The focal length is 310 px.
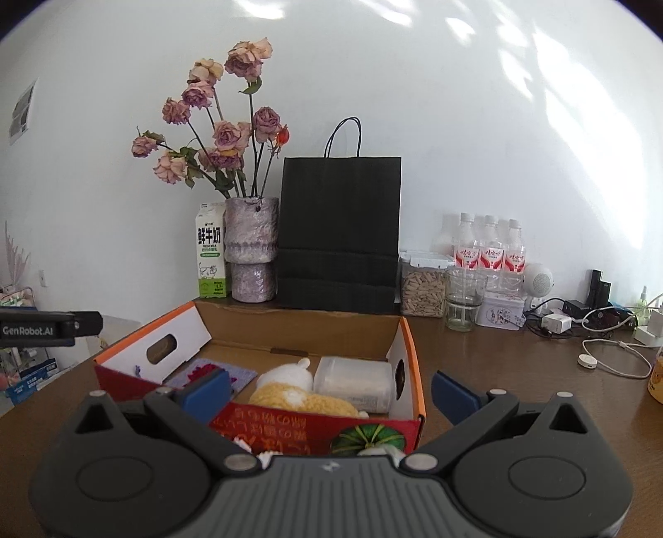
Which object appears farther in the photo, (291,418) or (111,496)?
(291,418)

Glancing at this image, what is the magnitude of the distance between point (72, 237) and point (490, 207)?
1.48m

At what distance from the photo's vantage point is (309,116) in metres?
0.66

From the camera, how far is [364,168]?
580mm

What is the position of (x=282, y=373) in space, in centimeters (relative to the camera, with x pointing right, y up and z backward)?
(-5.0, -7.7, -31.0)

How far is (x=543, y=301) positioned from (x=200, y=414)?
0.78 meters

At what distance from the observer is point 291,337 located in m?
0.46

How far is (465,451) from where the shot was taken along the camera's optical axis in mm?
60

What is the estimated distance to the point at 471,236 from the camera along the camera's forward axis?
25.05 inches

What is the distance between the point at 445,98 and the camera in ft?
1.92

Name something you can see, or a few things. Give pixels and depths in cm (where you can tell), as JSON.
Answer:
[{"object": "red flower", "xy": [207, 371]}, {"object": "open cardboard box", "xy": [410, 331]}, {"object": "seed jar", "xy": [423, 290], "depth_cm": 61.9}, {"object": "black paper bag", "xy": [340, 236], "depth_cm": 62.3}, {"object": "milk carton", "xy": [212, 257], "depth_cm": 70.6}, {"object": "glass", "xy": [462, 300]}]

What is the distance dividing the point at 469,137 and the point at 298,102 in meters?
0.42

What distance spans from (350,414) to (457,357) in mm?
280

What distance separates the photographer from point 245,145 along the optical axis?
0.54m

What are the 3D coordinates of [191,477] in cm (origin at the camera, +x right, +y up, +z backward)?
(-2.7, -3.4, -4.7)

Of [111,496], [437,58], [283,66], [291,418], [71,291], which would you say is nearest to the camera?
[111,496]

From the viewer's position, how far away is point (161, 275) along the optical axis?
2.841 ft

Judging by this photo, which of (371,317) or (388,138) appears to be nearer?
(371,317)
